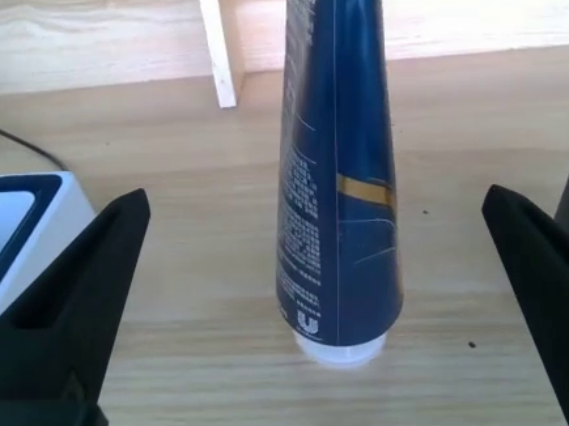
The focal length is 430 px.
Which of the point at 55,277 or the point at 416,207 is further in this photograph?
the point at 416,207

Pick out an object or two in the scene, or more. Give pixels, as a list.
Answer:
- blue tube (339, 178)

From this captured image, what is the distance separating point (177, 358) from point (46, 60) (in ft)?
1.44

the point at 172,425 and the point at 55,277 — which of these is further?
the point at 172,425

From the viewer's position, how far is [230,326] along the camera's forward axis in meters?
0.22

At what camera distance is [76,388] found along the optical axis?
0.08m

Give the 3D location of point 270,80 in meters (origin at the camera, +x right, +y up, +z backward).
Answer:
(-0.016, 0.146, -0.473)

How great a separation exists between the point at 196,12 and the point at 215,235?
11.23 inches

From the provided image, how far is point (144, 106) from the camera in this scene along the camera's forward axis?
0.45 metres

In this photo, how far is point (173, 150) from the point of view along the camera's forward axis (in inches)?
14.58

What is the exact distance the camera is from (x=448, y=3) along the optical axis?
0.45 m

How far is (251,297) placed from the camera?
0.23 metres

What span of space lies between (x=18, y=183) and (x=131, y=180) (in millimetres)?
109

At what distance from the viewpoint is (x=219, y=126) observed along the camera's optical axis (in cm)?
39.9

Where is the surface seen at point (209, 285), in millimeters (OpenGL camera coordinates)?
(-43, -42, -247)

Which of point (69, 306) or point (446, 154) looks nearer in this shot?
point (69, 306)

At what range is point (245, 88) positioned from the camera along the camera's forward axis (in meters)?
0.46

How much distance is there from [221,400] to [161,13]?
406 mm
